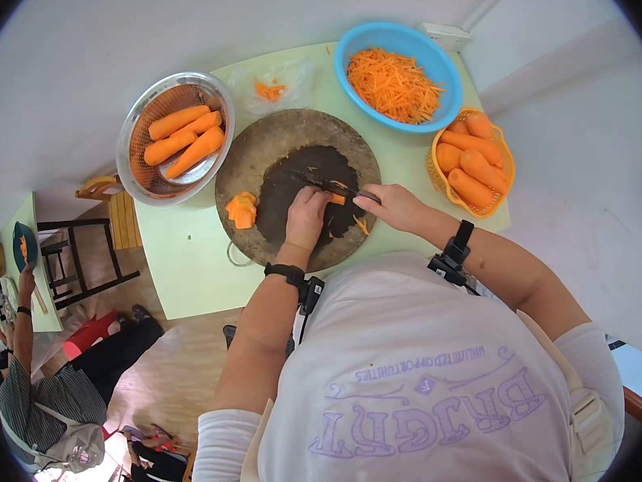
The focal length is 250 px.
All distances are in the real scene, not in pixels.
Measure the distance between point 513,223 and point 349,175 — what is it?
2.349 m

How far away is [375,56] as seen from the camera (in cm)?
44.4

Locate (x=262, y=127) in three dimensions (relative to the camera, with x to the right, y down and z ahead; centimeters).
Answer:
(-12.2, -23.7, 46.5)

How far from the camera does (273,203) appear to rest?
486 millimetres

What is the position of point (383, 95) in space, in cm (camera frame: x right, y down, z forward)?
(13.0, -29.5, 42.5)

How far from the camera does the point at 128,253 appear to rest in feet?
4.276

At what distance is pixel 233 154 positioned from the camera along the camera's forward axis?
46.2 centimetres

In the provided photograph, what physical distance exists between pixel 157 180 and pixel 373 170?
493 mm

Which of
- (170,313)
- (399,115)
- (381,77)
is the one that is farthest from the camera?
(170,313)

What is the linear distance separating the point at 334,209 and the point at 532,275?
0.380 metres

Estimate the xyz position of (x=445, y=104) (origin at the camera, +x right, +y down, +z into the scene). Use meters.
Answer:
(0.291, -0.313, 0.452)

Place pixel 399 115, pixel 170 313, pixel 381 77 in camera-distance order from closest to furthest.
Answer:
pixel 381 77 → pixel 399 115 → pixel 170 313

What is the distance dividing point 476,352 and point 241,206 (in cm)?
43.1

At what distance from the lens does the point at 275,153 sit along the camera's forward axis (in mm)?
472

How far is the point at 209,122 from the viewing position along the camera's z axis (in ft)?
1.483

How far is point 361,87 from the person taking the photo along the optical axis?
1.469 feet

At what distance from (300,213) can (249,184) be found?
13.9 centimetres

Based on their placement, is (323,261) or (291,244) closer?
(291,244)

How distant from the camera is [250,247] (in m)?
0.489

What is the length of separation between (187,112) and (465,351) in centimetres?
64.0

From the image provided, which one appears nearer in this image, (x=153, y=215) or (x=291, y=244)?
(x=291, y=244)

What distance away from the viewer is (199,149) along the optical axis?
0.455m
